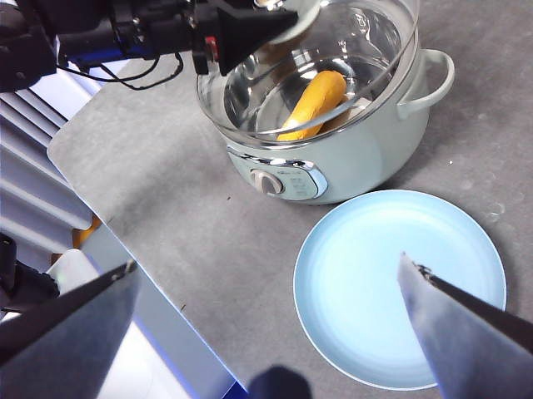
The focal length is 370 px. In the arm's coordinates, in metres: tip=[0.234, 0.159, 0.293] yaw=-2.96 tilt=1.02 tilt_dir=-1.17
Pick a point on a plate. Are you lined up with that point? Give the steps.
Plate: at (351, 292)
Spot straight below the gripper: (365, 385)
Error right in the picture ≈ -0.004 m
Error up in the picture ≈ 0.089 m
Picture right, in the arm's axes = (cos(yaw), sin(yaw)) = (cos(-2.96), sin(-2.96)) = (-0.984, -0.181)
Picture up, in the arm's axes = (-sin(yaw), cos(yaw)) = (0.181, -0.984)
Move = error right * picture right + error up * picture up = -0.004 * (-0.984, -0.181) + 0.089 * (0.181, -0.984) = (0.020, -0.087) m
Goal = tip + move = (0.234, 0.159) + (0.020, -0.087) = (0.254, 0.072) m
Length of the move = sqrt(0.020^2 + (-0.087)^2) = 0.089 m
Lined up (within 0.02 m)? 0.089 >= 0.02, so no
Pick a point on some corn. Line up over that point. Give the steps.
Corn: at (312, 104)
Spot straight below the gripper: (365, 385)
Error right in the picture ≈ -0.014 m
Error up in the picture ≈ 0.286 m
Picture right, in the arm's axes = (cos(yaw), sin(yaw)) = (cos(-2.96), sin(-2.96)) = (-0.984, -0.181)
Picture up, in the arm's axes = (-sin(yaw), cos(yaw)) = (0.181, -0.984)
Move = error right * picture right + error up * picture up = -0.014 * (-0.984, -0.181) + 0.286 * (0.181, -0.984) = (0.066, -0.279) m
Goal = tip + move = (0.234, 0.159) + (0.066, -0.279) = (0.300, -0.120) m
Length of the move = sqrt(0.066^2 + (-0.279)^2) = 0.287 m
Lined up already (within 0.02 m)? 0.287 >= 0.02, so no
